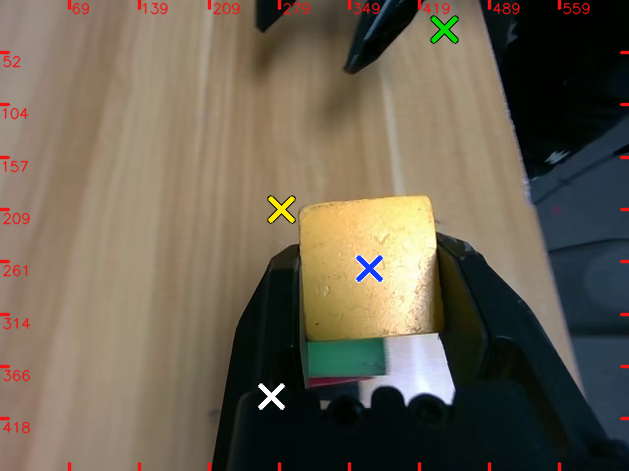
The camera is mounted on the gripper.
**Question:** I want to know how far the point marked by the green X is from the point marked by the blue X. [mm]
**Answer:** 295 millimetres

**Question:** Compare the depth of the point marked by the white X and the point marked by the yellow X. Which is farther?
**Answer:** the point marked by the yellow X

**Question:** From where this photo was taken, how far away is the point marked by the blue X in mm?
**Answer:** 113 millimetres

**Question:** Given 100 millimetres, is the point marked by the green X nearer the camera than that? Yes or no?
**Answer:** no

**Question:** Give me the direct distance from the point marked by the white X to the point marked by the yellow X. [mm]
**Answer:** 212 millimetres

